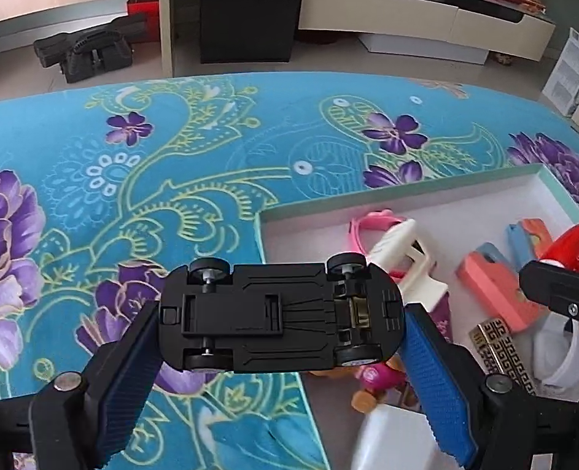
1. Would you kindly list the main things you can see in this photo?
I can see an upside-down black toy car, gripper fingers, a blue tablecloth with purple flowers, and a pale open box holding colourful small items.
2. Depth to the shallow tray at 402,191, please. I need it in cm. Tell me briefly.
27.1 cm, roughly.
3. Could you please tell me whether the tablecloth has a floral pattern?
Yes, the tablecloth has a floral pattern.
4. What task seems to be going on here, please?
Moving a toy car into or out of a box
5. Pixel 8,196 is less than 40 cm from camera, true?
Yes.
